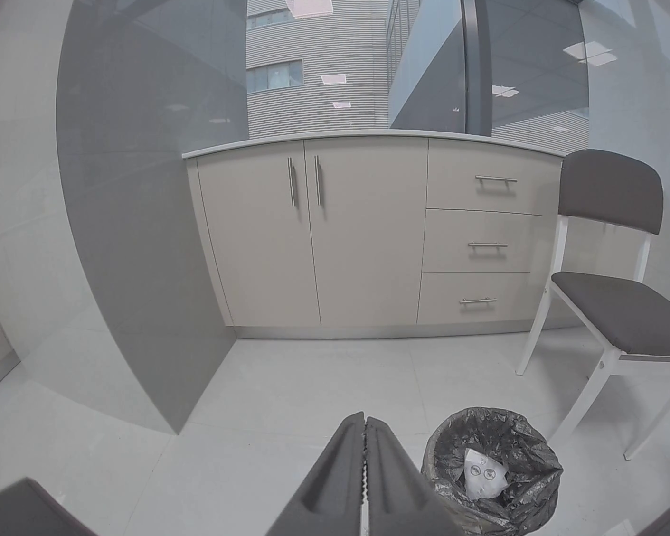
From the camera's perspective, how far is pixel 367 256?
827 mm

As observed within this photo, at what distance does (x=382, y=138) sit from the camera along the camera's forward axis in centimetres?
68.6

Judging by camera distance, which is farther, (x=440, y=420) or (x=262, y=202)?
(x=262, y=202)

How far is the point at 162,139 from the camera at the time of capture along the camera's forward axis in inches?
24.57

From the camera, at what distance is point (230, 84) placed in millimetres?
958

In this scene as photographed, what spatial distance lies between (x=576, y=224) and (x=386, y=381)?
95.7 cm

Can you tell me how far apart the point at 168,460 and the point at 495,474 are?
0.853m

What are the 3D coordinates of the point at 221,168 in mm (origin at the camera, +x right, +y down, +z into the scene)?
(-376, -332, 760)

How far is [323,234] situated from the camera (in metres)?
0.814

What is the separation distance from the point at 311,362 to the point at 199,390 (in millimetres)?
431

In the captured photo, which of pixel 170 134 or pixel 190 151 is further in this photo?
pixel 190 151

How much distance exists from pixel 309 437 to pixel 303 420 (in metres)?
0.068

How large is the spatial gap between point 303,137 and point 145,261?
1.871ft

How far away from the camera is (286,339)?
1.064 m

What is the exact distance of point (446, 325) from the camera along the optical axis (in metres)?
0.953

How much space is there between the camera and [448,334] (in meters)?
0.978

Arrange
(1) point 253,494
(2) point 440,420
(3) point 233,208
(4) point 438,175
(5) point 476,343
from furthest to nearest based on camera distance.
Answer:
1. (5) point 476,343
2. (3) point 233,208
3. (4) point 438,175
4. (2) point 440,420
5. (1) point 253,494

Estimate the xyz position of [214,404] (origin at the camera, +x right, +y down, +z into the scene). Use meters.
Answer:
(-0.425, 0.456, 0.729)

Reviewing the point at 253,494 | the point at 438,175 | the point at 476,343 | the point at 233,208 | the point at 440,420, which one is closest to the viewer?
the point at 253,494

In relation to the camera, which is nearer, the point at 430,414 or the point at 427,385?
the point at 430,414

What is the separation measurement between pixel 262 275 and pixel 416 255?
553mm

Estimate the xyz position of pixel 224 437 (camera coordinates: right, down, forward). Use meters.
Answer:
(-0.348, 0.499, 0.612)

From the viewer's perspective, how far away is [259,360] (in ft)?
3.088
